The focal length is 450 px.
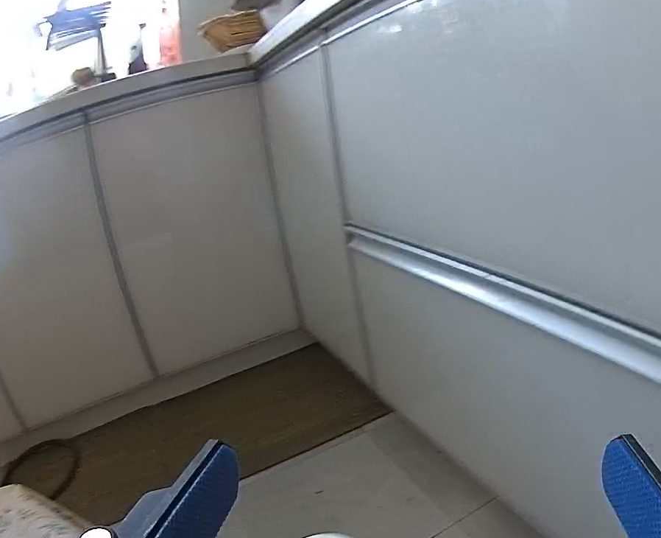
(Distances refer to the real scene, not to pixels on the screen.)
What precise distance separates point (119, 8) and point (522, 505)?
5.661 feet

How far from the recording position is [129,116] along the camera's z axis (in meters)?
0.885

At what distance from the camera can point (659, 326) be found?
262mm

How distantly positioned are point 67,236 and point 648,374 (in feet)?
3.397

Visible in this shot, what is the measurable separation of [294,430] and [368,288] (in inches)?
14.62

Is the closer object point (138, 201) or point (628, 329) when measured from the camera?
point (628, 329)

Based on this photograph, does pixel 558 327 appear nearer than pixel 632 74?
No

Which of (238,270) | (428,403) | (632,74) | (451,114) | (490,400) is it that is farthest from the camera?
(238,270)

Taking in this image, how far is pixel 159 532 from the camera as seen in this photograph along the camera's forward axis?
7.0 centimetres

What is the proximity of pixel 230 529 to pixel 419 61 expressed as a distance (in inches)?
29.09

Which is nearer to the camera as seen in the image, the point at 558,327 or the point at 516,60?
the point at 516,60

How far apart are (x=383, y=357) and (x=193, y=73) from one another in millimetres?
719

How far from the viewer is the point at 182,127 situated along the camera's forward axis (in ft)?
3.077

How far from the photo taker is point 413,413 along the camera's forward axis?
70.4 cm

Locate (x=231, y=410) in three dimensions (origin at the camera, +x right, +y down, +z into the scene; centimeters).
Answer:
(-23.7, 31.6, 99.8)

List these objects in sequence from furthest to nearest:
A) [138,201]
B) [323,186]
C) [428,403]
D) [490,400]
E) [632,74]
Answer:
[138,201], [323,186], [428,403], [490,400], [632,74]

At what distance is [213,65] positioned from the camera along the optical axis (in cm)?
91.7

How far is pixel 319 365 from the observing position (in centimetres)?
111.5

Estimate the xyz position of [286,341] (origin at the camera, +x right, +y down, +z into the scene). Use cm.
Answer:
(-11.6, 18.6, 117.5)

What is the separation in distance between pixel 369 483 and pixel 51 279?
79.4 cm

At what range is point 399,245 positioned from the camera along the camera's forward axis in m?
0.582

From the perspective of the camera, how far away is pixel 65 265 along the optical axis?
0.892 m

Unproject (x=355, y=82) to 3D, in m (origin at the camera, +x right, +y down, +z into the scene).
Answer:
(0.024, -0.253, 0.581)
